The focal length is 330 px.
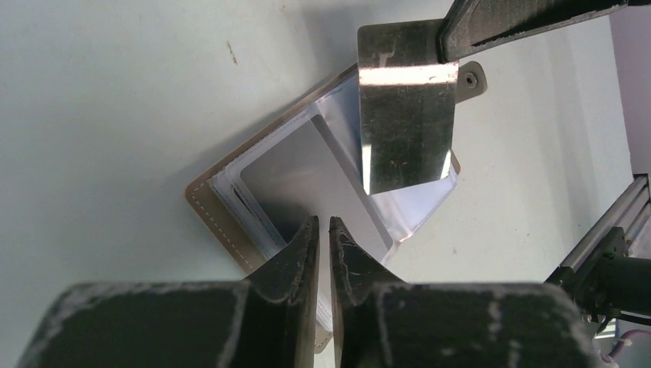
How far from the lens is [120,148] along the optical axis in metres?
0.122

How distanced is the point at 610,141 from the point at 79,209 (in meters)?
0.624

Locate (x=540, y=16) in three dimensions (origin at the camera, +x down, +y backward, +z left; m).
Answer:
(-0.080, -0.155, -0.101)

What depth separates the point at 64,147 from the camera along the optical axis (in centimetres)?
11.2

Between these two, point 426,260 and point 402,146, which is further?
point 426,260

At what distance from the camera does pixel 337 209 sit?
16.6 centimetres

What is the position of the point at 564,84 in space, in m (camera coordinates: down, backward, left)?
(-0.119, -0.385, -0.280)

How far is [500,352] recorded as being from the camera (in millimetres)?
30

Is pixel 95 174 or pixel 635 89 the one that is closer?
pixel 95 174

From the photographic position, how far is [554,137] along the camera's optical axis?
0.360 metres

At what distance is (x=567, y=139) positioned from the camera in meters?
0.382

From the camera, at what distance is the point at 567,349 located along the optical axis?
3.0 cm

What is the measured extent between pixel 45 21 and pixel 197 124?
2.28 inches

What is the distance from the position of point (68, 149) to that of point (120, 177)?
0.018m

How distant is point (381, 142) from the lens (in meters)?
0.168

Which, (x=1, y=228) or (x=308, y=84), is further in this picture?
(x=308, y=84)

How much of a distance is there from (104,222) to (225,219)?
1.70 inches

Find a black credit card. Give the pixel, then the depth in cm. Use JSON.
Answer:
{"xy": [404, 115], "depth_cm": 16.6}
